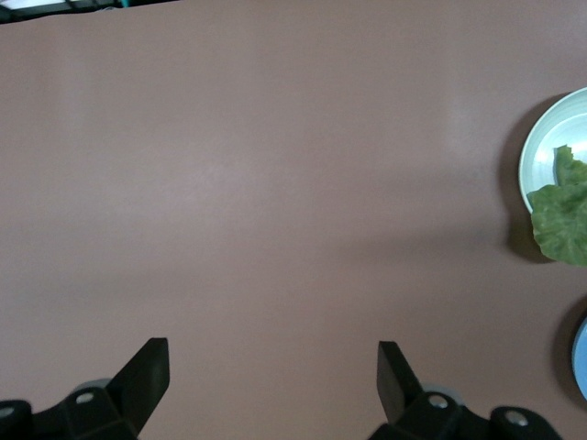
**gripper-frame offset to the lettuce near (559, 205)? Report lengths in cm.**
Roughly 33.9 centimetres to the right, 6.0 centimetres up and 28.3 centimetres forward.

